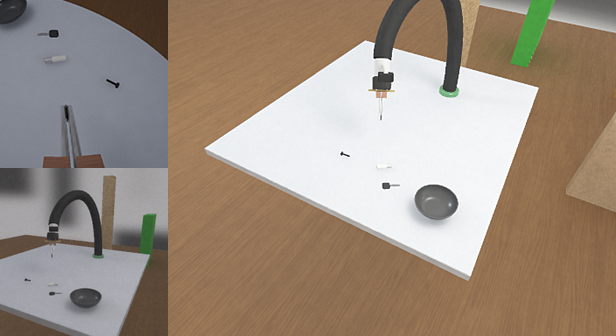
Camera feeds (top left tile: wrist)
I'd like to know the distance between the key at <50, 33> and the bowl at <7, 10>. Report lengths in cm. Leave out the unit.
19.4
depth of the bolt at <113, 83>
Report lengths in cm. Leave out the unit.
27.9
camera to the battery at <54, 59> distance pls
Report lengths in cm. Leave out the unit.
25.7
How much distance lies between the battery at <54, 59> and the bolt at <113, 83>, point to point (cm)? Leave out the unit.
14.9
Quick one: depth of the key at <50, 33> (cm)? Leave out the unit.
28.6
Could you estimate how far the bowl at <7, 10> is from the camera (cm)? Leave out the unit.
28.1
